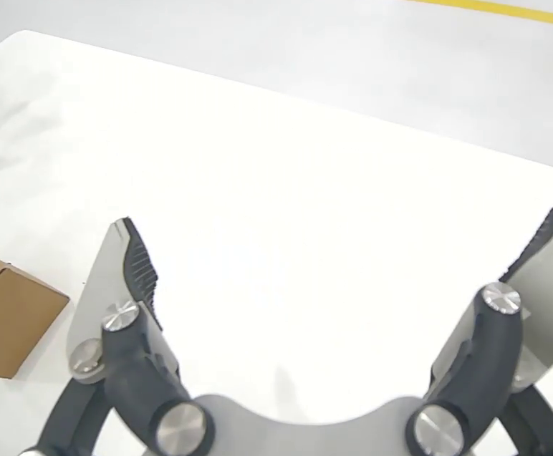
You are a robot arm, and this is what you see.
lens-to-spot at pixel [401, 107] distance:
1173 millimeters
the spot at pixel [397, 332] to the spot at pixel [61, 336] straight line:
294 millimeters
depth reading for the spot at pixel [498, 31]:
1268 millimeters
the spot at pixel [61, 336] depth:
336 millimeters
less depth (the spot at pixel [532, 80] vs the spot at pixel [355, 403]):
The spot at pixel [355, 403]
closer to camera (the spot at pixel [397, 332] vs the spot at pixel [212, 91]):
The spot at pixel [397, 332]
